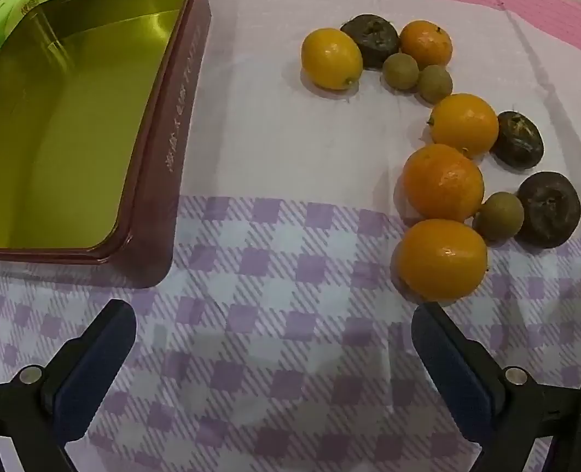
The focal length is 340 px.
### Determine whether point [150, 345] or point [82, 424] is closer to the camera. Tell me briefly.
It's point [82, 424].

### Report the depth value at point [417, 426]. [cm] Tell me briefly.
It's roughly 13.0 centimetres from the lens.

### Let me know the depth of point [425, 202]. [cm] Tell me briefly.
Roughly 14.3 centimetres.

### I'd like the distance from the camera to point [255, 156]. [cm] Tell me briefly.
Its depth is about 17.9 centimetres.

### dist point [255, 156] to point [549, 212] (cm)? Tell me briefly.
About 16.5 centimetres.

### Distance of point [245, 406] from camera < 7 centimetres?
no

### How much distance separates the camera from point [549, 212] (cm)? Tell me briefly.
Close to 13.9 centimetres.

